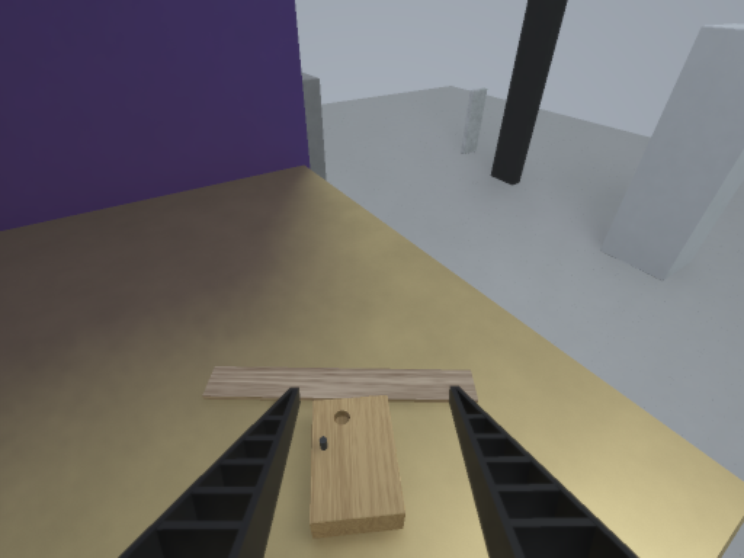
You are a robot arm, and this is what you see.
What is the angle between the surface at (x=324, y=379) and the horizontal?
0 deg

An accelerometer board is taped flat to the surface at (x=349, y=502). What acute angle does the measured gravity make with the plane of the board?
90 deg

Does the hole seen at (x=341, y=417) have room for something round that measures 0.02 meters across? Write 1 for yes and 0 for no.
0

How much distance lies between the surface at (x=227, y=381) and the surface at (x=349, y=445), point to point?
0.13 meters

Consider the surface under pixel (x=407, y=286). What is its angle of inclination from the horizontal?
0 deg

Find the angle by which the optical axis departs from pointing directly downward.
52 deg

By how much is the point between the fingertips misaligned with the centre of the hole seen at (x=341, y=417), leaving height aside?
0.08 meters

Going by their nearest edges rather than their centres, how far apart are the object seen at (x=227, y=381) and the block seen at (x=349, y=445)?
0.01 meters

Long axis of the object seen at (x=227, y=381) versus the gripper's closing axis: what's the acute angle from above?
1 deg

